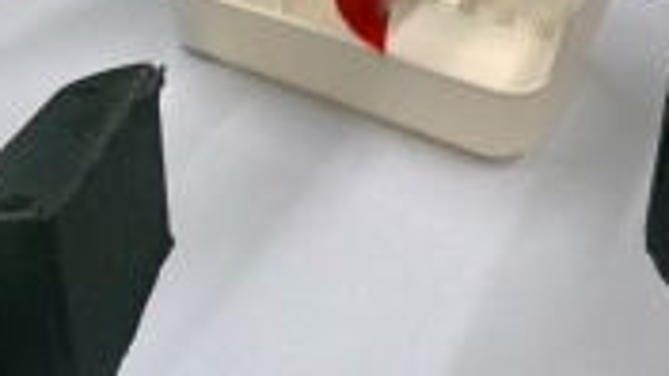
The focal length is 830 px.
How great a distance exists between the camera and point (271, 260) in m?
0.365

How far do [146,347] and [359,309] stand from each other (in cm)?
8.7

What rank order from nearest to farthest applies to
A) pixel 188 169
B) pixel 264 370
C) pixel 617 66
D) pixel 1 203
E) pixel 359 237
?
pixel 1 203, pixel 264 370, pixel 359 237, pixel 188 169, pixel 617 66

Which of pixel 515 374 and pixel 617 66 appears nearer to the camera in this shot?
pixel 515 374

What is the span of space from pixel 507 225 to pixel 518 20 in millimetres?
166

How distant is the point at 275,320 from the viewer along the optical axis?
1.121 feet

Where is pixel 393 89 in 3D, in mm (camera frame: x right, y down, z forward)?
(29, -49, 406)

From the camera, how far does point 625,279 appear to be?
362mm

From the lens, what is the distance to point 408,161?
0.413 metres

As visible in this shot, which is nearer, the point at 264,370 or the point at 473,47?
the point at 264,370

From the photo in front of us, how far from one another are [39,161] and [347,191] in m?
0.325

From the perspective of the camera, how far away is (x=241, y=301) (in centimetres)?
34.9

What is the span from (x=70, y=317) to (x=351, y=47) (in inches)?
13.30

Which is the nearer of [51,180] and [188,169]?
[51,180]

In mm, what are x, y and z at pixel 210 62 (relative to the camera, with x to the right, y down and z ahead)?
(-70, -72, 471)

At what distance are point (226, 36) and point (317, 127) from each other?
0.071 metres

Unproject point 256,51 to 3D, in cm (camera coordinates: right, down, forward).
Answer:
(-4.1, -7.3, 43.9)

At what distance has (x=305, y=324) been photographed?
341 millimetres

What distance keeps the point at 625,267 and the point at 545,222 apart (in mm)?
41

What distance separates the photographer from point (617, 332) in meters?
0.341

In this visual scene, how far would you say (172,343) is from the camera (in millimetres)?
332

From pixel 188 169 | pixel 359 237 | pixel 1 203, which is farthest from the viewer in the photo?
pixel 188 169

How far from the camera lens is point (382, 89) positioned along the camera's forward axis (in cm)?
41.1
